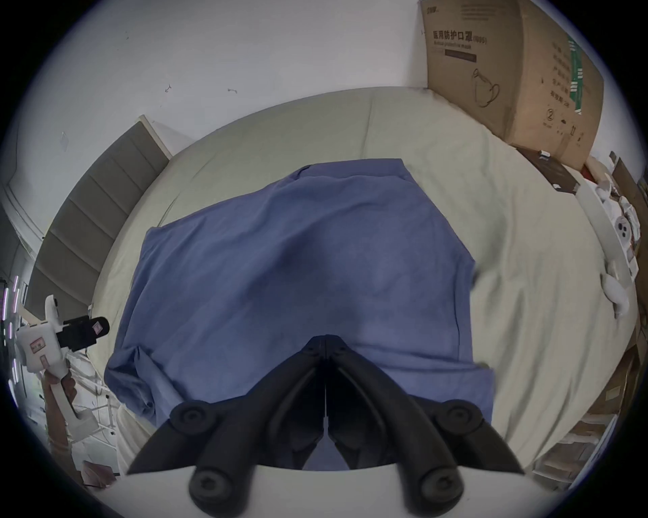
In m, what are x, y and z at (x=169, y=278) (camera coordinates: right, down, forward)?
(-0.264, 0.032, 0.259)

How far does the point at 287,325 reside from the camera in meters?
0.19

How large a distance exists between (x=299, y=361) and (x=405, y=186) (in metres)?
0.24

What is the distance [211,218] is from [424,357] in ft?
1.21

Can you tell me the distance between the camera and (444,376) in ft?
0.41

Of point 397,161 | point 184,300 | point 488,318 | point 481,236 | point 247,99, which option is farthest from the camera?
point 247,99

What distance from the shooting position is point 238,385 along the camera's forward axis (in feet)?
0.53

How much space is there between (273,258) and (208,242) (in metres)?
0.13

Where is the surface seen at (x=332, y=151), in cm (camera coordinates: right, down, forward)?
(1.7, -20.9, 33.4)

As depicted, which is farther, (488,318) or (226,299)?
(226,299)

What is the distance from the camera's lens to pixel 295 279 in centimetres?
20.7

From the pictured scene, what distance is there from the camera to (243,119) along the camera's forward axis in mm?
709

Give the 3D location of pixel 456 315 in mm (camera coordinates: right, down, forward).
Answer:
(126, 53, 150)

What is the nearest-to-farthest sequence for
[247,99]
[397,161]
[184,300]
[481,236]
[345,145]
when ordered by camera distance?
1. [481,236]
2. [184,300]
3. [397,161]
4. [345,145]
5. [247,99]

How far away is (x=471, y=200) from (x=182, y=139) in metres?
1.36

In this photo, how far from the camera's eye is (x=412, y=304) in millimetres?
165

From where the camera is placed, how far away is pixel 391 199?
0.23 metres

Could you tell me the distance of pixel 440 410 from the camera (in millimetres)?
45

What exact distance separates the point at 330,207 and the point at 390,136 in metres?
0.25

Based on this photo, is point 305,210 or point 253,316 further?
point 305,210

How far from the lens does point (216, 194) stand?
0.36 meters

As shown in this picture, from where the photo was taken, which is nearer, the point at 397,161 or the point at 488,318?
the point at 488,318

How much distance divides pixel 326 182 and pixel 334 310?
16.7 centimetres
